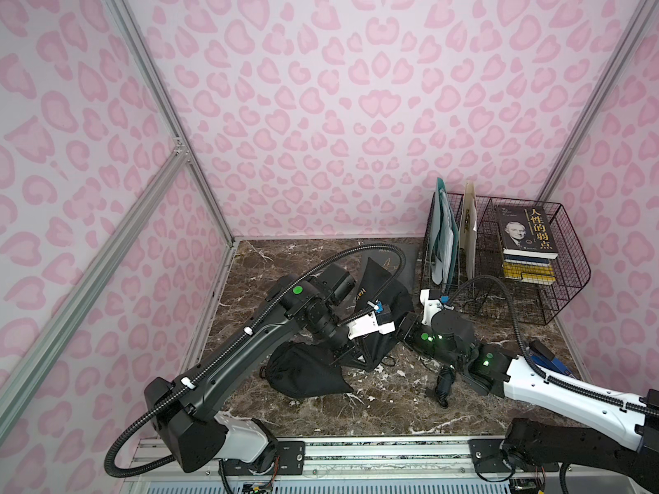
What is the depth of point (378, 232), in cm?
127.0
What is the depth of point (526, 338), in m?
0.956
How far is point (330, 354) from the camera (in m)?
0.596
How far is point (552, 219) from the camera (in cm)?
102.2
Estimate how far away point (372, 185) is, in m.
1.100
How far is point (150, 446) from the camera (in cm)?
78.6
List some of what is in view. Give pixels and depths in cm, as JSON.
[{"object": "dark green hair dryer", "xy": [446, 375], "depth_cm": 84.8}, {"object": "green file folder", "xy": [446, 259], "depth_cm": 92.0}, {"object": "black wire file rack", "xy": [503, 247], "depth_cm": 89.3}, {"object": "yellow striped book", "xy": [536, 269], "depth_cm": 97.5}, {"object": "black portrait book", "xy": [525, 229], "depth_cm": 94.1}]
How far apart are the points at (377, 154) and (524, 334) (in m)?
0.741
